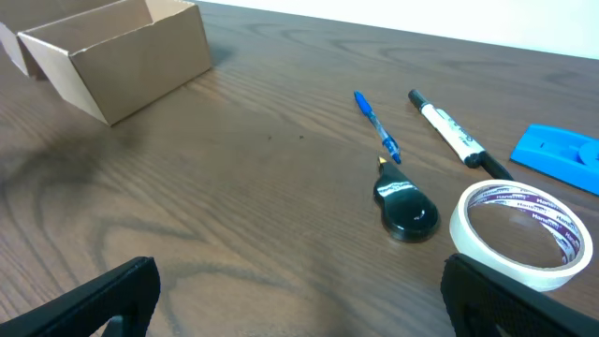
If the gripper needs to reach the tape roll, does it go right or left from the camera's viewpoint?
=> Right
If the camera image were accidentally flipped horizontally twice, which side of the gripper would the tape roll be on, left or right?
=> Right
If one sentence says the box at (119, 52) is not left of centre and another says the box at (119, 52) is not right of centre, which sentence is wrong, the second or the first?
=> The first
